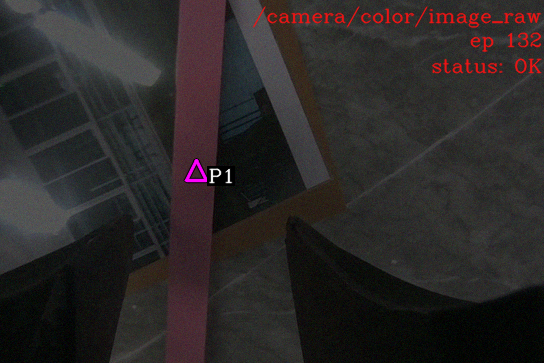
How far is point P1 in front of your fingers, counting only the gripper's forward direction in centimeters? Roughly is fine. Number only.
3
